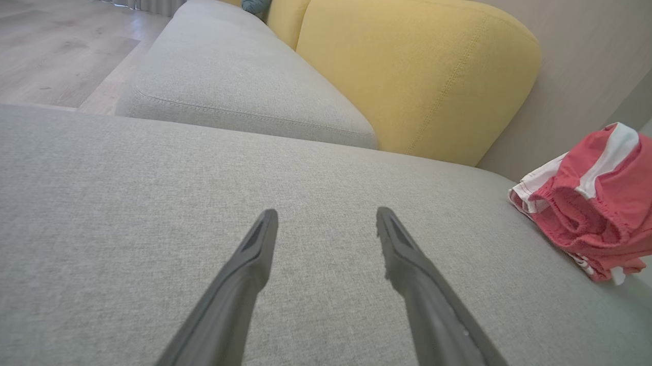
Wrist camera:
distance between the point at [223, 93] and the yellow back cushion at [418, 70] (m): 0.444
farther target (the point at [76, 342], the point at [105, 119]): point at [105, 119]
measured depth of the garment at [592, 203] (m): 0.293
the point at [223, 93] depth (from camera) (m): 0.481
the yellow back cushion at [418, 70]/the point at [336, 315] closer to camera: point at [336, 315]
more remote of the point at [599, 149] and the point at [307, 43]: point at [307, 43]
